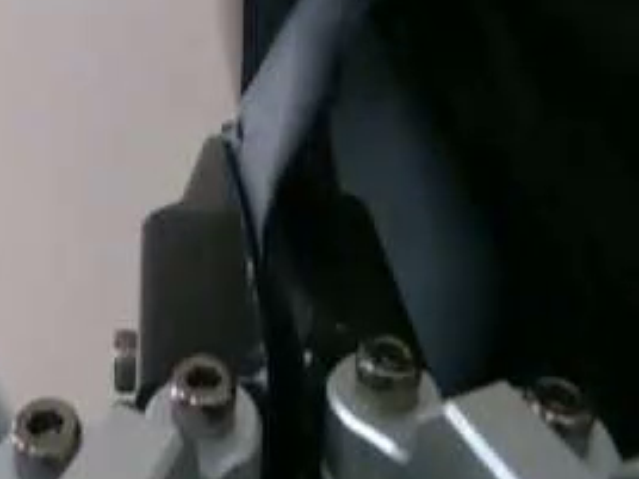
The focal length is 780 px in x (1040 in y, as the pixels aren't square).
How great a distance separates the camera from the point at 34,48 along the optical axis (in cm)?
46.2

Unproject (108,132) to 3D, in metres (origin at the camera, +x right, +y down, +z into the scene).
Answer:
(-0.128, -0.049, 0.457)

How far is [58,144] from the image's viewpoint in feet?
1.596

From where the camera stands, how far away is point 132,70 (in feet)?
1.401

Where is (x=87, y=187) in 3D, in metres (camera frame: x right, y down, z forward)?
(-0.152, -0.025, 0.489)

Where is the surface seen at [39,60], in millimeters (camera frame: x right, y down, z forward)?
(-177, -85, 465)

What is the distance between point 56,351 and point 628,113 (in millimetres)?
463

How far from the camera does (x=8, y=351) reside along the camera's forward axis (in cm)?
62.5

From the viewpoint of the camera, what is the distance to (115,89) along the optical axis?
440 mm

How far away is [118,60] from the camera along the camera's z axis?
1.412 ft

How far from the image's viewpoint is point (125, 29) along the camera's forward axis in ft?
1.368

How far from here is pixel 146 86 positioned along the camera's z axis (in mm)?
427

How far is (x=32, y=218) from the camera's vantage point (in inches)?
21.08
